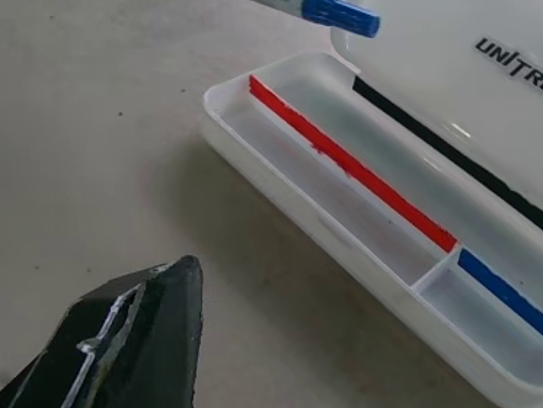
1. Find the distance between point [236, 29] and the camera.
33 cm
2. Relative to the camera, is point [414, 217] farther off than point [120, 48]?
no
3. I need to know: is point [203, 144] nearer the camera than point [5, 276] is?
no
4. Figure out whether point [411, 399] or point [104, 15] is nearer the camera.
point [411, 399]
